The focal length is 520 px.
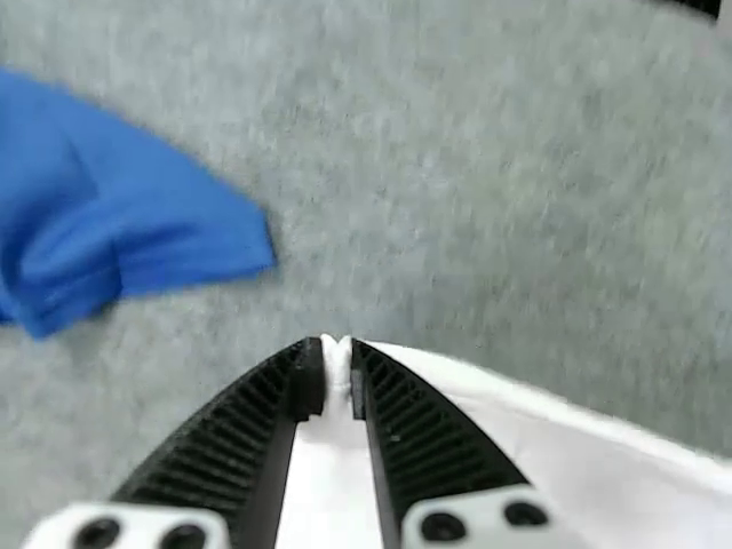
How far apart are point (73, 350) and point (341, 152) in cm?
15.1

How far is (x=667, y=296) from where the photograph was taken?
0.24m

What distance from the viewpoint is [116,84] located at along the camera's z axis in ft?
0.79

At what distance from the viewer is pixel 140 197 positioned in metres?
0.20

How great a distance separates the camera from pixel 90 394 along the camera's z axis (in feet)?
0.77

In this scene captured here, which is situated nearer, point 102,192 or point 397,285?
point 102,192

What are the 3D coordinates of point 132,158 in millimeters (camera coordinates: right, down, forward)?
(-84, -42, 201)

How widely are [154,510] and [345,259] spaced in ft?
0.57

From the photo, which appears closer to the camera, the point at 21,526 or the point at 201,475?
the point at 201,475

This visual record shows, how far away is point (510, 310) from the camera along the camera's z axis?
242 mm

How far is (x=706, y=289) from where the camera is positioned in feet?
0.81

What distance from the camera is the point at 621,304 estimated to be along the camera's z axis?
0.24 meters

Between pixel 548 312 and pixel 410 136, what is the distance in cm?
10.5

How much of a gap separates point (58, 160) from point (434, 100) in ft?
0.53

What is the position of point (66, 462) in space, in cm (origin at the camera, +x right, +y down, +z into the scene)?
(-12.6, 8.6, 23.1)

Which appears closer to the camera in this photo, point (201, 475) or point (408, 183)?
point (201, 475)

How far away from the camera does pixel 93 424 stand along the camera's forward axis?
9.16 inches
